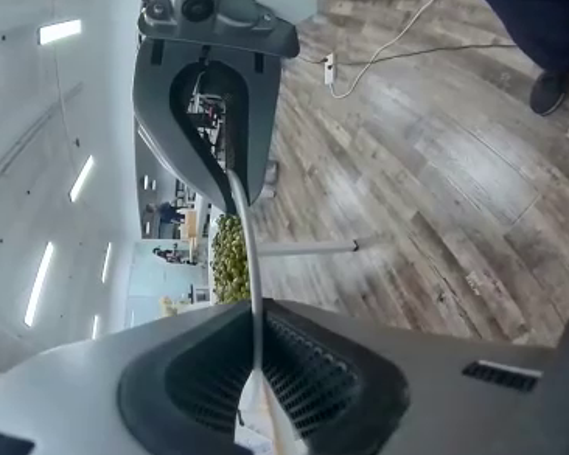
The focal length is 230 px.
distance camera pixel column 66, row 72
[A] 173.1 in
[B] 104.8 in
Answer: B
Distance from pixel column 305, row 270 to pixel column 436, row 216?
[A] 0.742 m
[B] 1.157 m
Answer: B
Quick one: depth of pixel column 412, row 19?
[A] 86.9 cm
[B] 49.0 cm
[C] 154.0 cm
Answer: A
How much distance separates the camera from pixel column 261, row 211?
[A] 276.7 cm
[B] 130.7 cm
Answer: A
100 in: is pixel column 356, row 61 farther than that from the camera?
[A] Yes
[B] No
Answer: B
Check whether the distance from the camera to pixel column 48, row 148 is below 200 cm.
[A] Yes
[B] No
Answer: B
